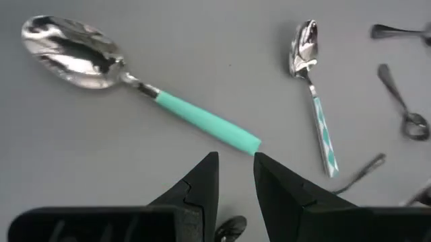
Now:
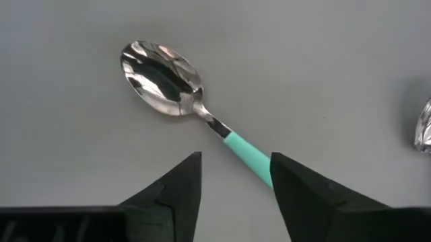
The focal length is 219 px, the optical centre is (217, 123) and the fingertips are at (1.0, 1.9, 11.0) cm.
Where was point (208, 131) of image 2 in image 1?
[137, 95]
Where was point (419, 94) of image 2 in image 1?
[288, 30]
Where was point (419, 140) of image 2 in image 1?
[292, 68]
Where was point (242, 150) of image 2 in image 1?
[173, 105]
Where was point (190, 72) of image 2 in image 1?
[107, 42]
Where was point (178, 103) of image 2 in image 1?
[103, 76]
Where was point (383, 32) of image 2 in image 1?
out of view
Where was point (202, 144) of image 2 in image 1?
[135, 107]
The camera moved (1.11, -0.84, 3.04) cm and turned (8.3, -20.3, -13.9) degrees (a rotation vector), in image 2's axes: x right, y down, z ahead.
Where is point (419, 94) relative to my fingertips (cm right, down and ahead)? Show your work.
Same point in image 1: (288, 30)
Lens distortion: small, but the parallax is too slight for a reliable depth
Estimated depth ≈ 15.2 cm
Right of the camera ≈ 14.3 cm
Down from the camera ≈ -2.0 cm
From the fingertips = (right, down, depth) - fingertips = (14.3, -2.0, 15.2) - (1.0, 1.9, 11.0) = (13.3, -3.9, 4.2) cm
Between the fingers? no
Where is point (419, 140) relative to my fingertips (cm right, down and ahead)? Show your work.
Same point in image 1: (292, 68)
Lens distortion: small, but the parallax is too slight for a reliable depth
Estimated depth ≈ 14.7 cm
Right of the camera ≈ 13.8 cm
Down from the camera ≈ 1.2 cm
From the fingertips = (right, down, depth) - fingertips = (13.8, 1.2, 14.7) - (1.0, 1.9, 11.0) = (12.8, -0.7, 3.7) cm
Between the fingers? no
